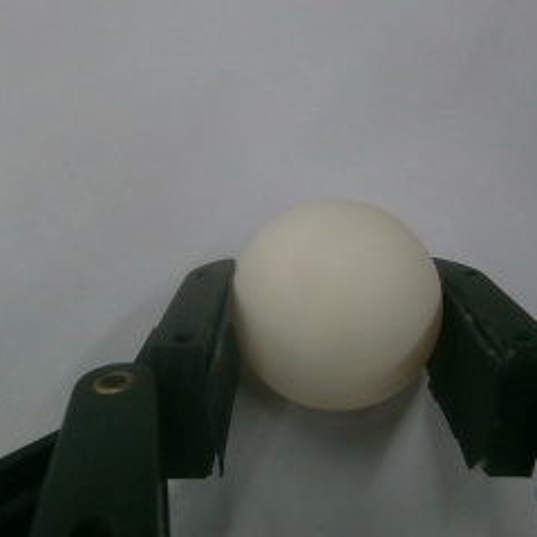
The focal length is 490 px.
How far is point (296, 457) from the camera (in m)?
0.10
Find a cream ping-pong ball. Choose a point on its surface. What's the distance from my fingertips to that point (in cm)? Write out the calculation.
Where the fingertips would meet: at (325, 301), depth ~ 11.4 cm
Cream ping-pong ball: at (338, 287), depth ~ 6.8 cm
Forward = object depth - fingertip depth = 6.8 - 11.4 = -4.6 cm
Right of the fingertips ~ -0.2 cm
Down from the fingertips ~ -0.5 cm
Distance = sqrt(forward**2 + right**2 + down**2) = sqrt((-4.6)**2 + (-0.2)**2 + (-0.5)**2) = 4.6 cm
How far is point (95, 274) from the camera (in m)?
0.12
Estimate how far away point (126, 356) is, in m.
0.11
